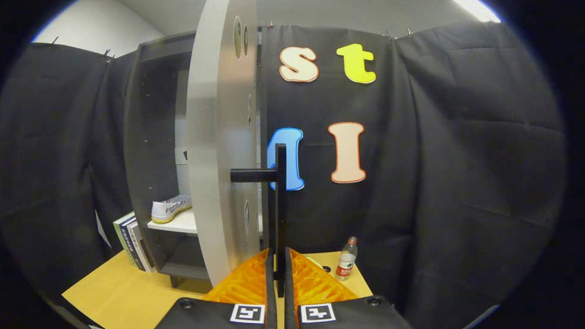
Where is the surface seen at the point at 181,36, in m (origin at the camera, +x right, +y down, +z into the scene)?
(-0.307, -0.431, 0.385)

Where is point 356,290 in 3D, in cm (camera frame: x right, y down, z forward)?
(22.3, 47.2, 50.5)

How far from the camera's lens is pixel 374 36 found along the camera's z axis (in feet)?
2.30

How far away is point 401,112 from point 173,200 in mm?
944

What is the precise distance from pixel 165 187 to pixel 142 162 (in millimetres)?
168

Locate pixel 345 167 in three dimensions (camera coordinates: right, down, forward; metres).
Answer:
(0.216, 0.013, 0.784)

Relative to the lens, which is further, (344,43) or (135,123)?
(344,43)

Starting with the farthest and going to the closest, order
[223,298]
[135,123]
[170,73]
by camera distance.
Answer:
[170,73] > [135,123] > [223,298]

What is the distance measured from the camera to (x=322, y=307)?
0.06m

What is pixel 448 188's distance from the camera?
59.5 centimetres

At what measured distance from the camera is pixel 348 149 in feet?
2.54

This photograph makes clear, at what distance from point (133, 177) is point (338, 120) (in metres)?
0.73

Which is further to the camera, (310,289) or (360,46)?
(360,46)

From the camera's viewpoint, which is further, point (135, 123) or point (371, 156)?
point (371, 156)

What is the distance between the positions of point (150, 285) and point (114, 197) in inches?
23.17

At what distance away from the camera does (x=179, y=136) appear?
0.67m

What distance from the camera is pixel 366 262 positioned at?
78.5 centimetres

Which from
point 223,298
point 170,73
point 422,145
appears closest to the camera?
point 223,298

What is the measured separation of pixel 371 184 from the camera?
2.595 feet

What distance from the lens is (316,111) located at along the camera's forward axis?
756mm

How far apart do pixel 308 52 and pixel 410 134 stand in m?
0.58

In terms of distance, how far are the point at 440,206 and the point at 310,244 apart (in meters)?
0.60

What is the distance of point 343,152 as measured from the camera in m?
0.78
